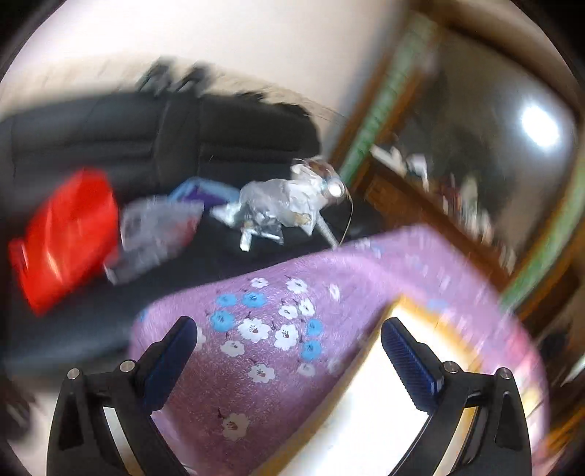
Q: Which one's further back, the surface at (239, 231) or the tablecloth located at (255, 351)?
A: The surface at (239, 231)
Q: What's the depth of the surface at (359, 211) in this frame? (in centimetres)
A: 124.5 centimetres
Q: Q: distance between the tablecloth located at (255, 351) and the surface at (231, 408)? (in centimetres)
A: 5.9 centimetres
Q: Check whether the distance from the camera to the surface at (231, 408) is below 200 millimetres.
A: Yes
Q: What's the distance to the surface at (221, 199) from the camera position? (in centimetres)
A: 90.4 centimetres
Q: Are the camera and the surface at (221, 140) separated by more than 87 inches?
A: No
